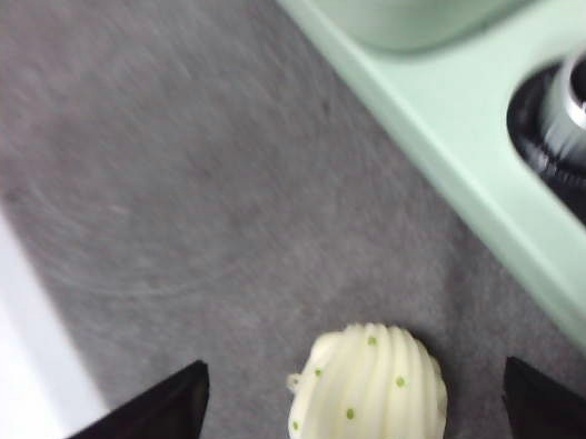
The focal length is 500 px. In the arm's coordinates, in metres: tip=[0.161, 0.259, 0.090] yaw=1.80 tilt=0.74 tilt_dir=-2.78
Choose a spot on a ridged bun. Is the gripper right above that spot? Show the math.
Ridged bun: at (369, 409)
Where the gripper would land: (372, 393)
Offset right in the image ≈ -0.001 m
Offset up in the image ≈ -0.005 m
Image right, in the arm's axes = (cos(yaw), sin(yaw)) = (cos(1.80), sin(1.80)) = (-0.227, 0.974)
Image up, in the arm's axes = (-sin(yaw), cos(yaw)) = (-0.974, -0.227)
Move = offset right × image right + offset up × image up = -0.001 × (-0.227, 0.974) + (-0.005) × (-0.974, -0.227) = (0.005, 0.000) m
Target = tip + move = (0.161, 0.259) + (0.005, 0.000) = (0.166, 0.259) m
Length of the move = √(0.005² + 0.000²) = 0.005 m
Lined up (within 0.02 m)? 0.005 < 0.02, so yes
